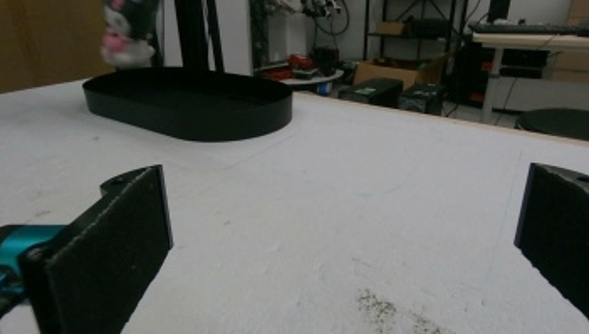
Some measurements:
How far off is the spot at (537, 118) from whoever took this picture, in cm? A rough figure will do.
101 centimeters.
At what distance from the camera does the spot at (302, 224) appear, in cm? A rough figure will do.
23 centimeters.
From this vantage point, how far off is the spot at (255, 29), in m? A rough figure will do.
2.87 meters.
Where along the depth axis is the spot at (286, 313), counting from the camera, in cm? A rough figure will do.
17 centimeters.
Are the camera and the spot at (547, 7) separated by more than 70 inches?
Yep.
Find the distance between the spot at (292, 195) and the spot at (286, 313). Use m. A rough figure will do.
0.11 meters.
